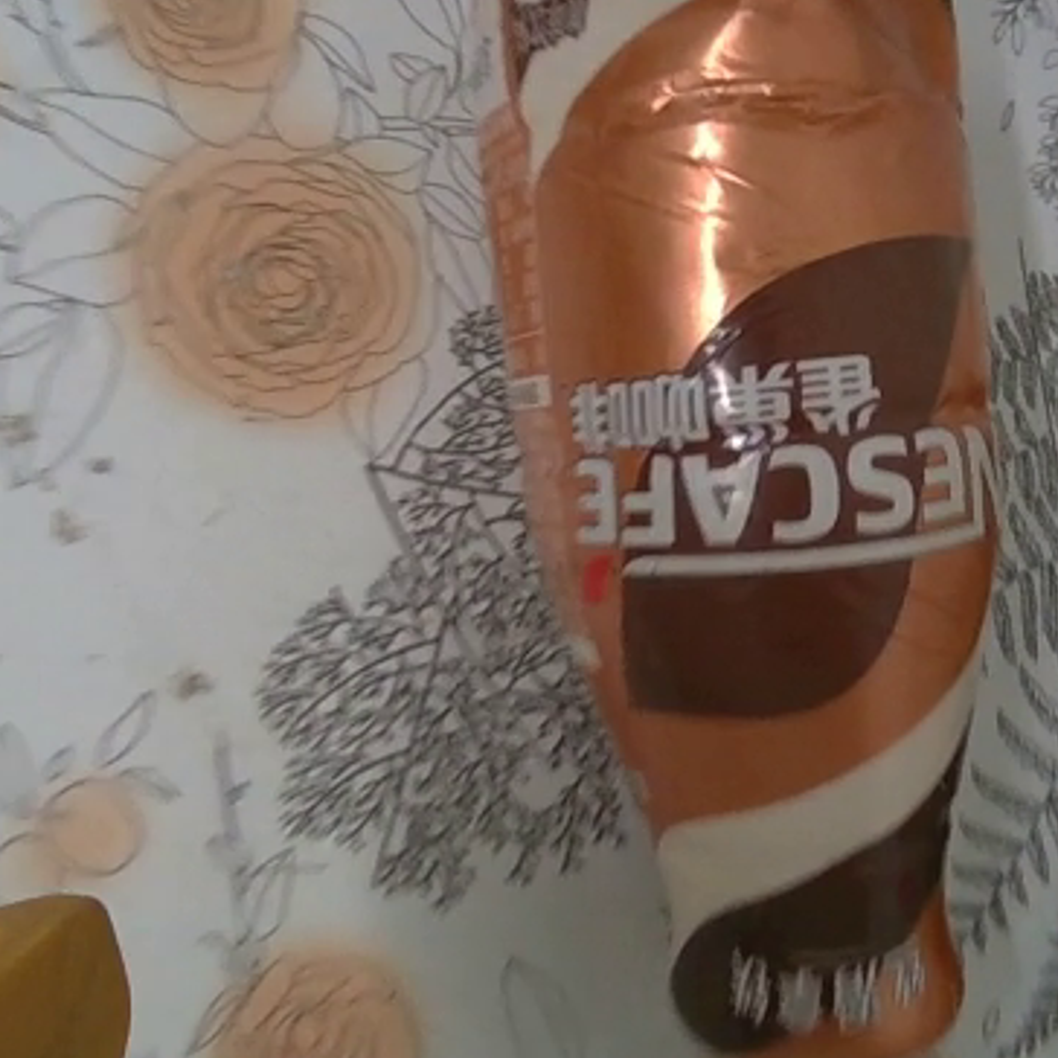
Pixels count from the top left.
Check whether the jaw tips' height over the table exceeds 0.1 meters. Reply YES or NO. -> NO
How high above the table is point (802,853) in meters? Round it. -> 0.04
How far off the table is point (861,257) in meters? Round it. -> 0.06
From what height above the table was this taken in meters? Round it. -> 0.16
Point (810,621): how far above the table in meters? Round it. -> 0.05
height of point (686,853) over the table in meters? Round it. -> 0.03
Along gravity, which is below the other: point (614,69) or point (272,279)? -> point (272,279)
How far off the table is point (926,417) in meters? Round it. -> 0.06
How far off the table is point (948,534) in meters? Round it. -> 0.05
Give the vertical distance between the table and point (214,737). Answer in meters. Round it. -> 0.00
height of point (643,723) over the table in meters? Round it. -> 0.04
